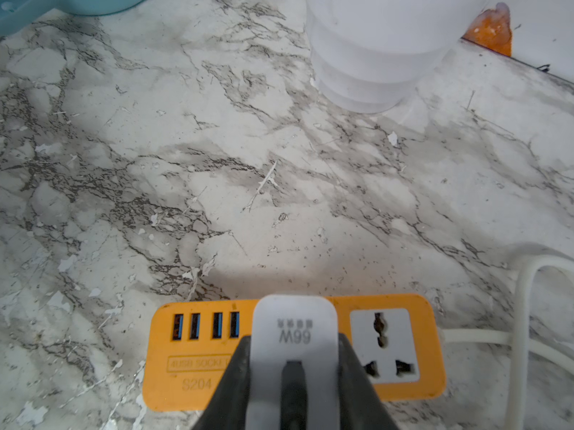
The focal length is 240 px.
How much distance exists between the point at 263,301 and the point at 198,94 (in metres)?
0.203

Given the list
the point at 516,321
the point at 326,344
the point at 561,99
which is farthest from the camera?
the point at 561,99

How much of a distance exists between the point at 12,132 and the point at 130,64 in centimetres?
11.1

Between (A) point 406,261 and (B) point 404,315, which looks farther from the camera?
(A) point 406,261

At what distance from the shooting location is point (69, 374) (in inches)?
5.84

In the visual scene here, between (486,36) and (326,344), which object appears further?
(486,36)

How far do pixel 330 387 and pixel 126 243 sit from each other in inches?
6.55

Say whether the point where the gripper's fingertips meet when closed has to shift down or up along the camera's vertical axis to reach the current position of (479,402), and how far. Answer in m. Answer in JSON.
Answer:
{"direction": "down", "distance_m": 0.057}

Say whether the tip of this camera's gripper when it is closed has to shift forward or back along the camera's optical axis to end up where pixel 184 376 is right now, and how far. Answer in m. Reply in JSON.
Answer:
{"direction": "forward", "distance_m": 0.029}

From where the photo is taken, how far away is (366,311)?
13.6cm

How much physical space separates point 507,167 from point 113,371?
322 mm

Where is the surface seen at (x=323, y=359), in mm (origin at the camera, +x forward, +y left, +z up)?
(77, -12, -43)

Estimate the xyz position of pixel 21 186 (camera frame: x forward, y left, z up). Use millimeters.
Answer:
(187, 207, 21)

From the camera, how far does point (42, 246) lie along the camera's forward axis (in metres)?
0.173

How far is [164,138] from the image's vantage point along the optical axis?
0.666ft

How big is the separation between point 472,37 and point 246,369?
37.4cm

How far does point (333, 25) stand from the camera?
0.493 ft

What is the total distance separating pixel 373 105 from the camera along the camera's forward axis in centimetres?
19.9

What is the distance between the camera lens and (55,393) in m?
0.145

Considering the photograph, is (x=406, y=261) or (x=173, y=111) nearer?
(x=406, y=261)

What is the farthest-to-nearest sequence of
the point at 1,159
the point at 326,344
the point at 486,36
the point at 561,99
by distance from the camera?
the point at 486,36
the point at 561,99
the point at 1,159
the point at 326,344

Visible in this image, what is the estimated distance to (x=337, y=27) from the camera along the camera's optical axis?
0.148 metres

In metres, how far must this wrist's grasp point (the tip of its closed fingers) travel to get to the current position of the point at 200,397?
0.062

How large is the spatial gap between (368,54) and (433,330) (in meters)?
0.157

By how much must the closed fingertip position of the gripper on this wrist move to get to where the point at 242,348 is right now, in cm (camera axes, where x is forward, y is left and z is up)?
(-1.0, 1.6, 0.6)

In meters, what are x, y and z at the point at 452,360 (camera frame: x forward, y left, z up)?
(0.154, -0.106, -0.087)

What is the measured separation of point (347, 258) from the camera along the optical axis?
0.569 feet
